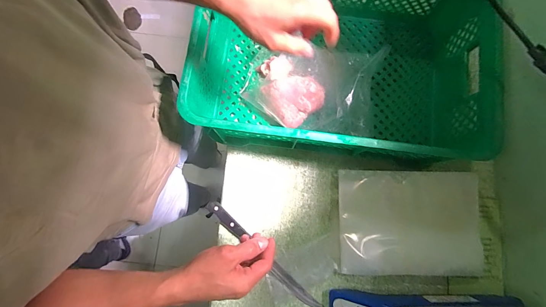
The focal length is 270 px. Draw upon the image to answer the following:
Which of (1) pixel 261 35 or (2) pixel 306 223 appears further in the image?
(2) pixel 306 223

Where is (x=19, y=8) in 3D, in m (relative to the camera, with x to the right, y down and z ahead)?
(-0.182, -0.105, 0.196)

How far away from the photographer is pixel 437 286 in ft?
1.764

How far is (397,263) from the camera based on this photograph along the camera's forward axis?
20.33 inches

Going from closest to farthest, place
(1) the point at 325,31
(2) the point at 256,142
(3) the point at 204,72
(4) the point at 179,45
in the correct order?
(1) the point at 325,31 → (3) the point at 204,72 → (2) the point at 256,142 → (4) the point at 179,45

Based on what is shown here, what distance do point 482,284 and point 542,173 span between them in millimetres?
249

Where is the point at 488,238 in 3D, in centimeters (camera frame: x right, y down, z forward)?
(44.5, 17.5, 56.1)

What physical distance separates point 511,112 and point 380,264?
41.8 centimetres

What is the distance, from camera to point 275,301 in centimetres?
52.2

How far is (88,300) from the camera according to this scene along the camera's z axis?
0.326 metres

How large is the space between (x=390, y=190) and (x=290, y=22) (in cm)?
39.6

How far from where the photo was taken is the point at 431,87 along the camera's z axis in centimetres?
61.1

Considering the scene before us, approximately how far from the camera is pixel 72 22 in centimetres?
25.0

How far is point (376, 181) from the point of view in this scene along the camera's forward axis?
1.840 ft

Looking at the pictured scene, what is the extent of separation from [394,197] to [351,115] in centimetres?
18.9

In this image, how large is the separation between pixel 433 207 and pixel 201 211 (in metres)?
1.052

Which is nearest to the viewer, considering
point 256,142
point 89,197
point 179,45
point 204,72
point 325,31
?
point 89,197

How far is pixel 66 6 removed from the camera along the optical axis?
24.4 cm

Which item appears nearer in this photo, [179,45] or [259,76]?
[259,76]

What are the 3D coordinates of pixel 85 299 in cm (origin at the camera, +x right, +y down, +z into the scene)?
(-22.4, 17.5, 32.6)

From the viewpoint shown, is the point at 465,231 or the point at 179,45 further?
the point at 179,45

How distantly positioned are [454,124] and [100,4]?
0.600 m

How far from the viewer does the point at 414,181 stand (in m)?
0.556
